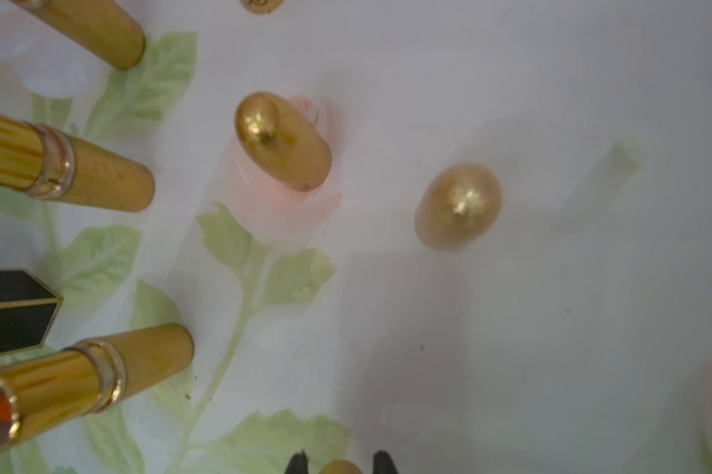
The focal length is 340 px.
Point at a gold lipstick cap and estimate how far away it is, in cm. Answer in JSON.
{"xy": [279, 137], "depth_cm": 8.6}
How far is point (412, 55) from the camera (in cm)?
10.8
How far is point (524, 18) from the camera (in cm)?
10.2
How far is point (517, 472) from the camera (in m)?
0.107
